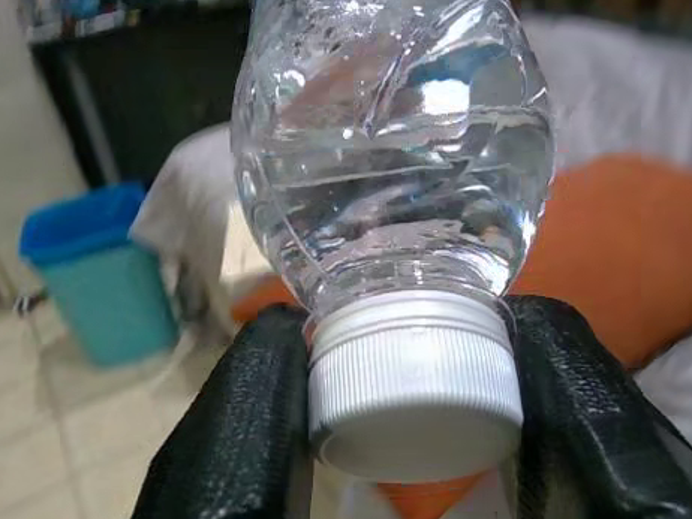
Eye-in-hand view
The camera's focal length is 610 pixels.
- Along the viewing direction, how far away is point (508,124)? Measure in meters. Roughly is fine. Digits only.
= 0.10
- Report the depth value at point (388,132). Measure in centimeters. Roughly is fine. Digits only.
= 10
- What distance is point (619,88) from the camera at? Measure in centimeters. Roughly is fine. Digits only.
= 98
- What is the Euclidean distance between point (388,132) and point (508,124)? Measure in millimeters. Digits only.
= 22
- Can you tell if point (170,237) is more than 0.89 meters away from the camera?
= yes
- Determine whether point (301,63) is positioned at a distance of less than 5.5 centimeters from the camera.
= no
